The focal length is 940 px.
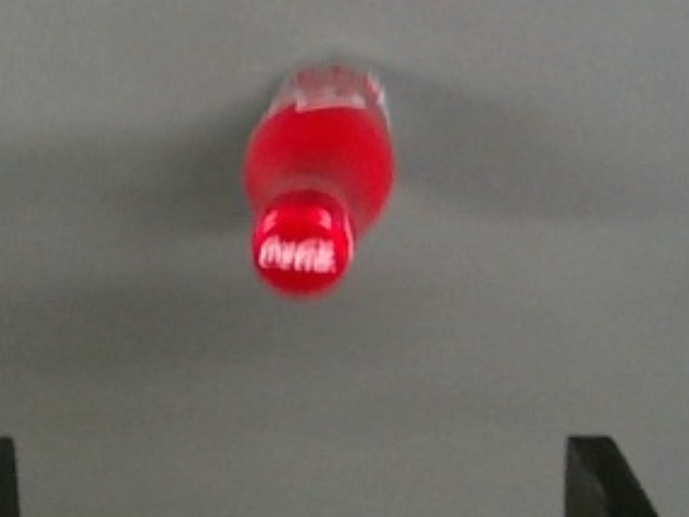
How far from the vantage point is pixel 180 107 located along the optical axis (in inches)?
16.70

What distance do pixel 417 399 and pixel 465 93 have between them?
0.515ft

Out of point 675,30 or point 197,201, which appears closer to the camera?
point 675,30

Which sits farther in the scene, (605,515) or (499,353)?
(499,353)

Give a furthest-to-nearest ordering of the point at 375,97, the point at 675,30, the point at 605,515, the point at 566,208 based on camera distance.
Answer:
the point at 566,208 → the point at 675,30 → the point at 375,97 → the point at 605,515

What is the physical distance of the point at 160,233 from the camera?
0.45m

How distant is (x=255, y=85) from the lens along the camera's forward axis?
1.377 feet

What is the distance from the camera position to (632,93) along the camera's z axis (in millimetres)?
419

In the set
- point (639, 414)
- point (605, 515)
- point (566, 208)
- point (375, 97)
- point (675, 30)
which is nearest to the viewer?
point (605, 515)

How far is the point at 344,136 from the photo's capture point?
31.2cm

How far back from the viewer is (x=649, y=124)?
42.4 cm

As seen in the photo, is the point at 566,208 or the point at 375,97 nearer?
the point at 375,97

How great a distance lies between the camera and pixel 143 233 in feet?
1.47

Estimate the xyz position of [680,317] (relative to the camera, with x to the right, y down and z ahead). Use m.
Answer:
(0.163, 0.028, 0.460)

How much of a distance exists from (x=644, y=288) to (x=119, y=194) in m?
0.26

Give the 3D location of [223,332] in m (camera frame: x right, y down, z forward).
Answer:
(-0.059, 0.035, 0.466)

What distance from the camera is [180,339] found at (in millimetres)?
467

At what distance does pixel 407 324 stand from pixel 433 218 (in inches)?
2.21

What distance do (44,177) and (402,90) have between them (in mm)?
173

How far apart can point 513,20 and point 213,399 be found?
9.32 inches

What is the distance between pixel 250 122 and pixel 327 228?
187 millimetres

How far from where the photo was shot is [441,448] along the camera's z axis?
0.49 metres

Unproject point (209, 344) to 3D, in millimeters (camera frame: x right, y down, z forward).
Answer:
(-67, 41, 468)
